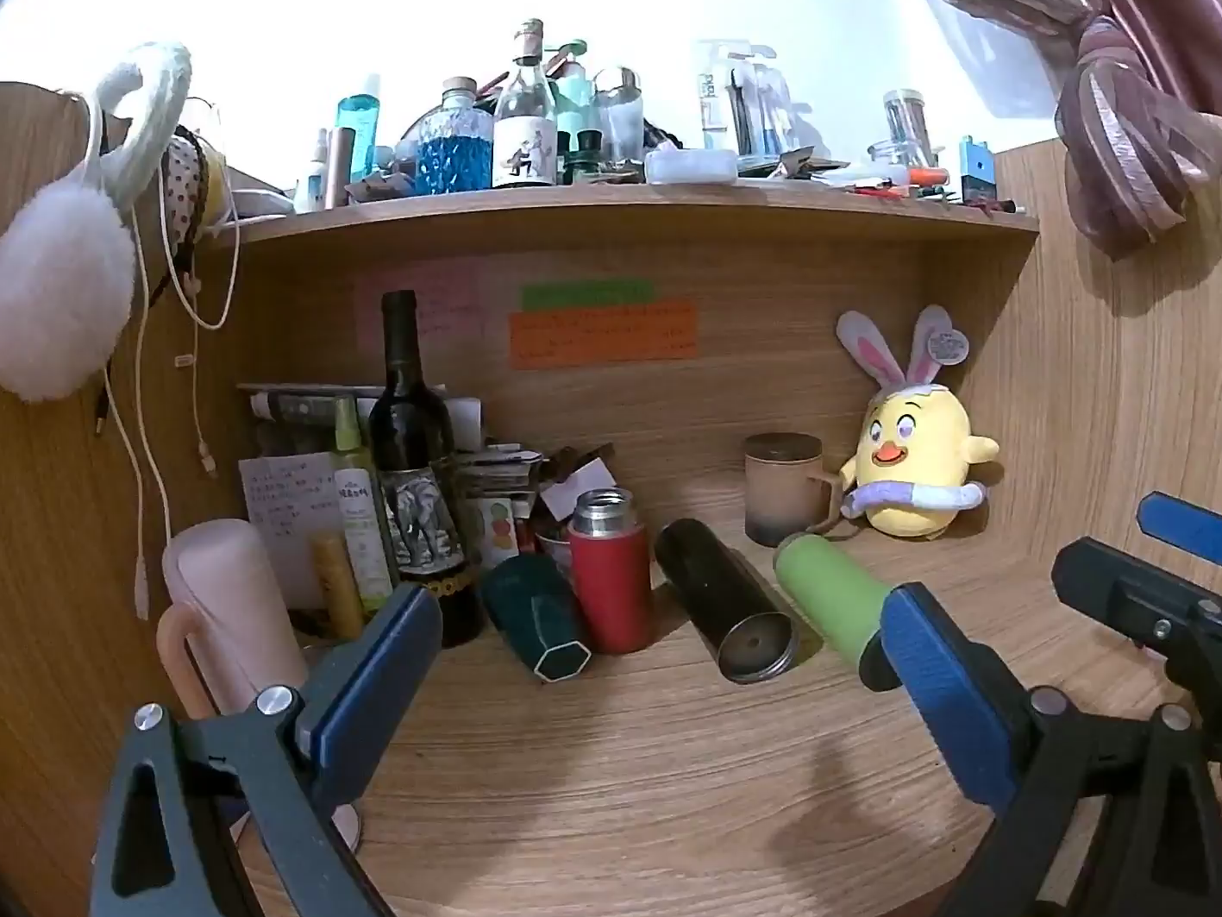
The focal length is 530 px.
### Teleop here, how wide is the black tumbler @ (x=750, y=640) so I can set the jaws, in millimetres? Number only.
58

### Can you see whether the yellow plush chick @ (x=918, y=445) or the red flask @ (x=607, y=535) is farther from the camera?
yellow plush chick

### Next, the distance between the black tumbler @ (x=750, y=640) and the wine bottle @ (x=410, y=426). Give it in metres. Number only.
0.298

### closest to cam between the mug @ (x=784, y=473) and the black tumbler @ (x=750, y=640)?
black tumbler

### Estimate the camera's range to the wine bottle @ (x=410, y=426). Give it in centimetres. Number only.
37.1

